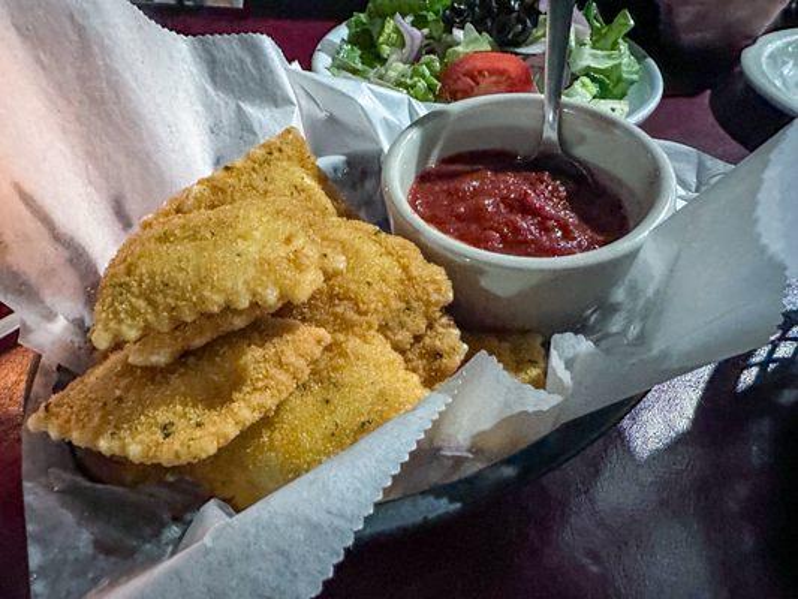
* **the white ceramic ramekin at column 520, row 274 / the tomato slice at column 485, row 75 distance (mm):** 165
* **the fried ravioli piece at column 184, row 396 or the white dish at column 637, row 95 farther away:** white dish
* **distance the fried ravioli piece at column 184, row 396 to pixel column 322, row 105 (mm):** 124
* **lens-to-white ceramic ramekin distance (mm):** 368
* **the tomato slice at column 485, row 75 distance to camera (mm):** 513
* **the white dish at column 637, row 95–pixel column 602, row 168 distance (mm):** 146
